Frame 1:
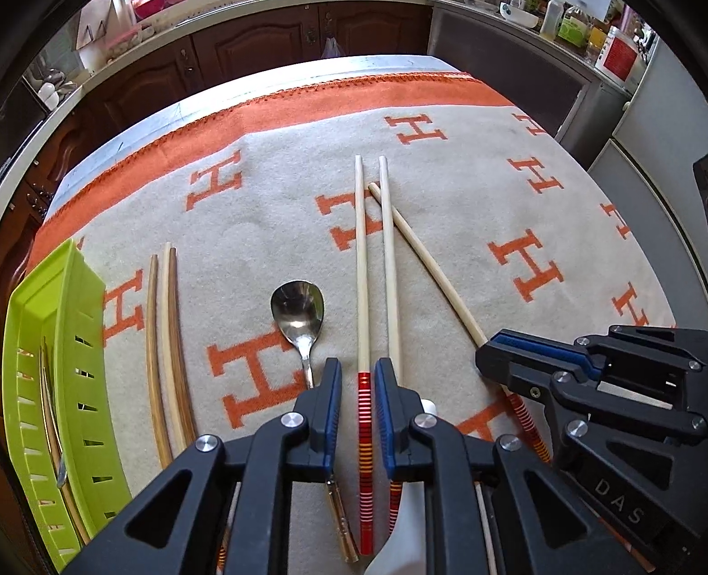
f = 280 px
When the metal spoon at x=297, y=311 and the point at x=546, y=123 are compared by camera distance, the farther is the point at x=546, y=123.
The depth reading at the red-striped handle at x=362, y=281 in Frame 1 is 0.145 m.
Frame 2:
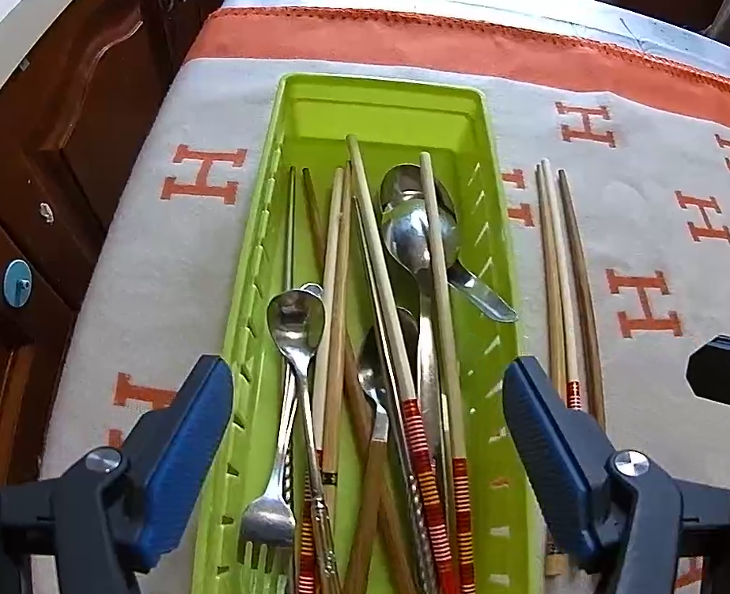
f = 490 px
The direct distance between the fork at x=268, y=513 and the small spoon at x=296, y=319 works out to 0.085 m.
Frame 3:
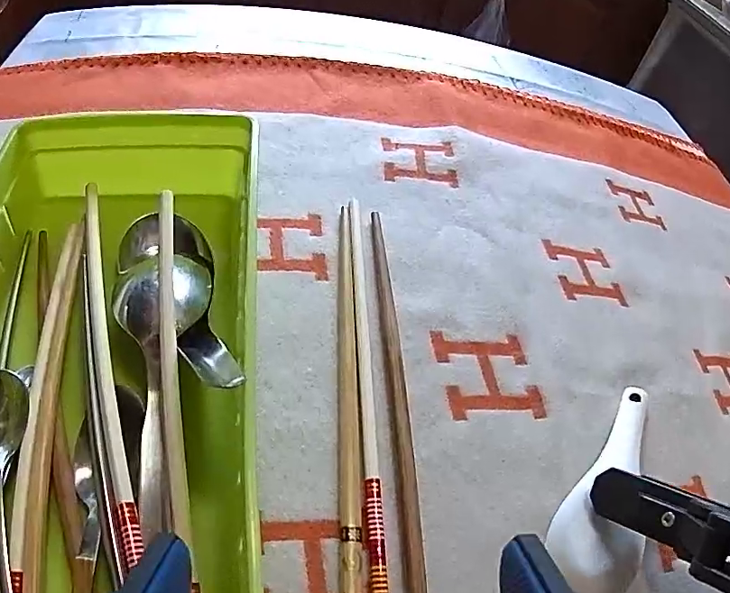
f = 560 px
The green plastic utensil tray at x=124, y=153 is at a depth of 0.244 m.
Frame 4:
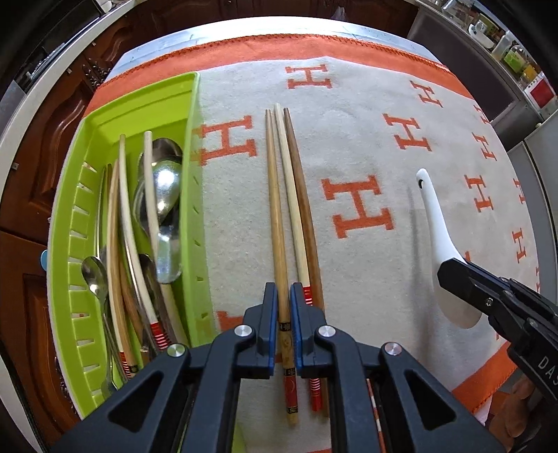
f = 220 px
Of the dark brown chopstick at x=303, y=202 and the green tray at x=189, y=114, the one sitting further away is the dark brown chopstick.
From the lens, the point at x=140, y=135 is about 0.153 m away.
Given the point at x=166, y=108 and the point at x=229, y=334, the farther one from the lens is the point at x=166, y=108.
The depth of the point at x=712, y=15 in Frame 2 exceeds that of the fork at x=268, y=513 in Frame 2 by 0.622 m.
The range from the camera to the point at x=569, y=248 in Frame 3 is 0.314 m.
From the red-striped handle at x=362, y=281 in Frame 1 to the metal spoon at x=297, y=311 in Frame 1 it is 0.037 m.
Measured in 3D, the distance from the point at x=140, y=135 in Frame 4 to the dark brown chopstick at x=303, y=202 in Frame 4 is 0.162 m.
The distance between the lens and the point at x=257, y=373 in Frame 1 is 0.124 m.
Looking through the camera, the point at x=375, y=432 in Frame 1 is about 0.112 m away.
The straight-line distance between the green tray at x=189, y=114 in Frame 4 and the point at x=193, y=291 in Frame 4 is 0.100 m.
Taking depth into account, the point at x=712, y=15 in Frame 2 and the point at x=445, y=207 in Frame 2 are 1.136 m apart.
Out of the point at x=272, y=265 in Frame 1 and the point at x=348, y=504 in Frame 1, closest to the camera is the point at x=348, y=504 in Frame 1.
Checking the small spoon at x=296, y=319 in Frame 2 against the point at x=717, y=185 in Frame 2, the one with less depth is the small spoon at x=296, y=319 in Frame 2.
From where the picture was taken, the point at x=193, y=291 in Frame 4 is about 0.088 m away.
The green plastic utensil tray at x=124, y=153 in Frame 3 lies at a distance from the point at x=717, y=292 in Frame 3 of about 0.380 m.
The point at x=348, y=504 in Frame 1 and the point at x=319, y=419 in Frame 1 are 0.060 m apart.
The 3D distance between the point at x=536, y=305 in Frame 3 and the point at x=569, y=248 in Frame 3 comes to 0.063 m.
